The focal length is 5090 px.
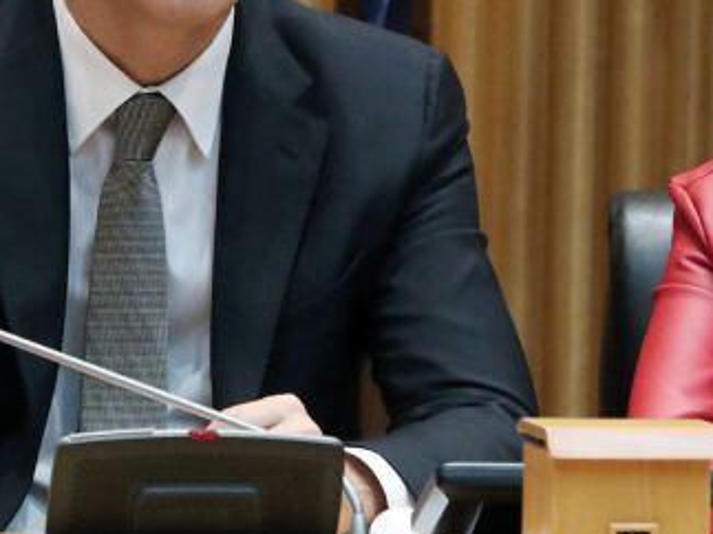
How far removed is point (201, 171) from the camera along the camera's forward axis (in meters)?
5.40

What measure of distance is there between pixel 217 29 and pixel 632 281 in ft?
1.85

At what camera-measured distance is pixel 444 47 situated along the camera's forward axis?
293 inches

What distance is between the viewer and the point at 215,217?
5.36 m

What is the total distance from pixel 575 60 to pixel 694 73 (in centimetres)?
18

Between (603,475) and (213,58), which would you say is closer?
(603,475)

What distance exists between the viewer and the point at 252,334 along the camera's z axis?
5.29 m

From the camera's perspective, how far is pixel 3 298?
16.8ft

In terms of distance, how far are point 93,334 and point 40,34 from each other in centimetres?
36

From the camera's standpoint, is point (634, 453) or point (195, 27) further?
point (195, 27)

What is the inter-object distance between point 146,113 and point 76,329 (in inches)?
10.1

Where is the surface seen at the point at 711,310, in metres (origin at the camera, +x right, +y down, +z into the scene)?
(0.38, 0.05, 5.40)

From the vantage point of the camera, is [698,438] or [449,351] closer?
[698,438]

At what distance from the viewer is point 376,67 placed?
18.5 ft

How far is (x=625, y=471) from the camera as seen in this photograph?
343 centimetres

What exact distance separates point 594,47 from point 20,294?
8.02ft

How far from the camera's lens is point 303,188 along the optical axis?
5.40 meters

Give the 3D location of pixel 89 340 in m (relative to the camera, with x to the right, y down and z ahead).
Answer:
(-0.27, 0.08, 5.18)

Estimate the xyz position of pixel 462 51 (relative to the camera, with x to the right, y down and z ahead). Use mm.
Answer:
(154, -313, 7412)

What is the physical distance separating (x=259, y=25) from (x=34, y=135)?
0.45 metres

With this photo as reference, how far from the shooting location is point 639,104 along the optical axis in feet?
24.4
